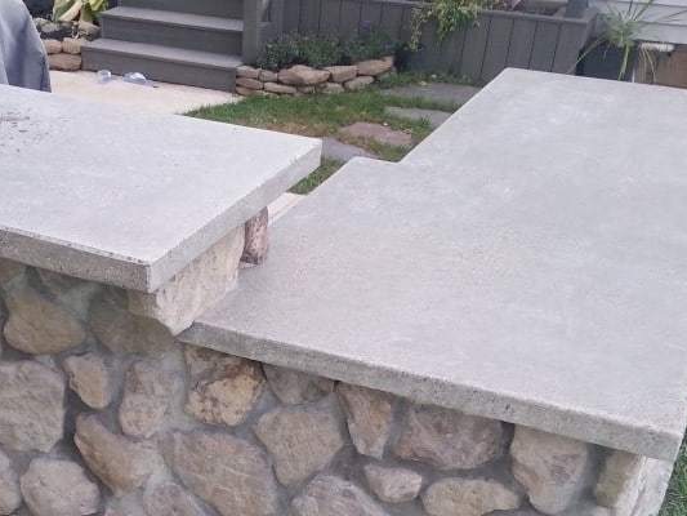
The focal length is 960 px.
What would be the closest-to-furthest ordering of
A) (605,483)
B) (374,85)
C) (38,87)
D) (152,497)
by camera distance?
(605,483)
(152,497)
(38,87)
(374,85)

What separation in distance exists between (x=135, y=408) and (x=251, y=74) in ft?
14.1

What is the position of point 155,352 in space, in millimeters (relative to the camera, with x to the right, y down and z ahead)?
(-360, 181, 1822)

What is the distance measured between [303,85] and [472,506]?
443 centimetres

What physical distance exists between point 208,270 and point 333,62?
444cm

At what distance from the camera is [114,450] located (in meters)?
1.92

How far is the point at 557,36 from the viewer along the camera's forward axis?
5.94 metres

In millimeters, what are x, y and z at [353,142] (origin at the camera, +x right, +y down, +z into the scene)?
(54, -606, 5035)

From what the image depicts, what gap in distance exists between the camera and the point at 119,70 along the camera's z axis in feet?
20.5

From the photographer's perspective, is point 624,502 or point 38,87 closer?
point 624,502

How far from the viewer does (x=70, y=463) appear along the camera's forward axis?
1990mm

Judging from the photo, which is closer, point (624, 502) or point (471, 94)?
point (624, 502)

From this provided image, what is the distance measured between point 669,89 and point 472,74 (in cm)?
254

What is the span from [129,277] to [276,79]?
14.9 ft

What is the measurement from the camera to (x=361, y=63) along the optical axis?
6.09 m

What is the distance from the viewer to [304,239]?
2186 millimetres

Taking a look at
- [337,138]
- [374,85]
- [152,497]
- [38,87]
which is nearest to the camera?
[152,497]

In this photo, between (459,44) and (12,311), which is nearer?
(12,311)

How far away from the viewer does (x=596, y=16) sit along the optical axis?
610 centimetres

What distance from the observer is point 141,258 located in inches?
58.8

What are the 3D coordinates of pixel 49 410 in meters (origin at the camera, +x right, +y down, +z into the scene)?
(-0.60, 0.31, 1.93)

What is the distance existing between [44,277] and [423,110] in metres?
4.07

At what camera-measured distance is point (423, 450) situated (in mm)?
1734
